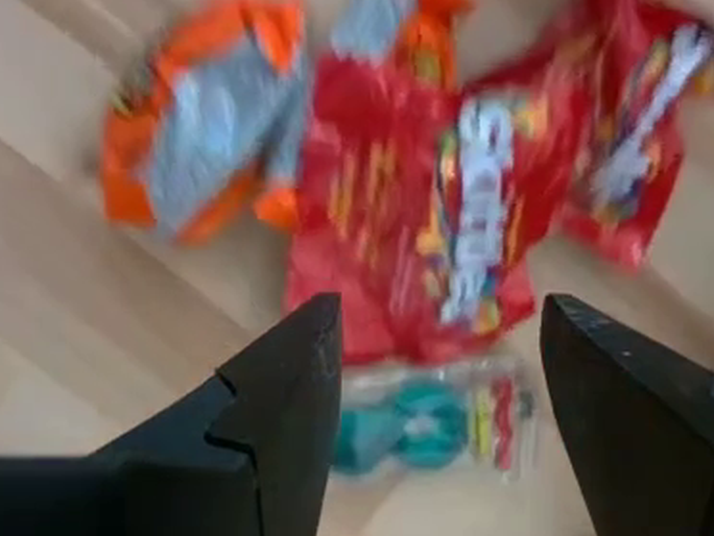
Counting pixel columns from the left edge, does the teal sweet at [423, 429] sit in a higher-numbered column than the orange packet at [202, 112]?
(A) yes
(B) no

A

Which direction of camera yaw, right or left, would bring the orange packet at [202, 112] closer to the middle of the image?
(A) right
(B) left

B

